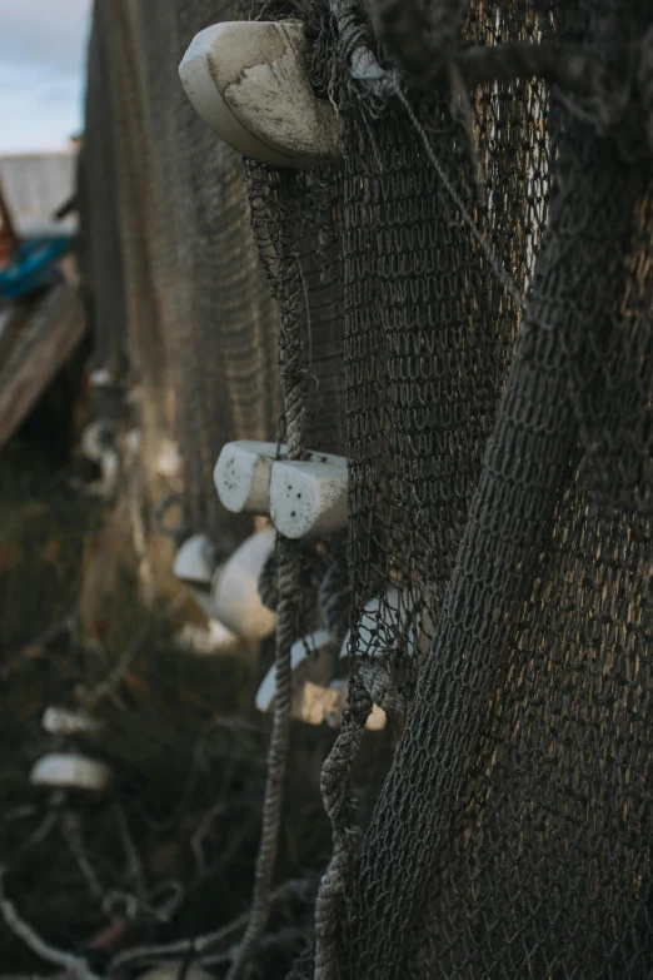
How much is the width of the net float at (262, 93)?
roughly 82 millimetres
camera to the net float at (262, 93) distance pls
About 945 millimetres.
